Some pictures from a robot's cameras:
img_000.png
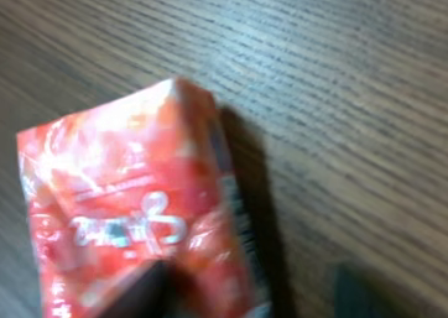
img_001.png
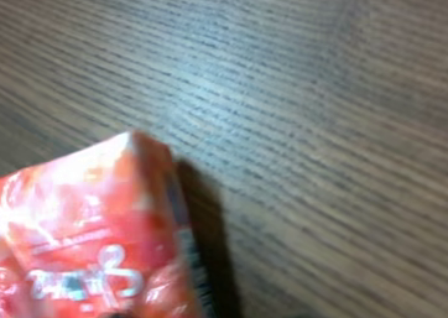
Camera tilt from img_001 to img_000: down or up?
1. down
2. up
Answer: 1.
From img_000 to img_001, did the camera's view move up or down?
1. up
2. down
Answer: 1.
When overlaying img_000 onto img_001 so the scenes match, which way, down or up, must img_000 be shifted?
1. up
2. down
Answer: 2.
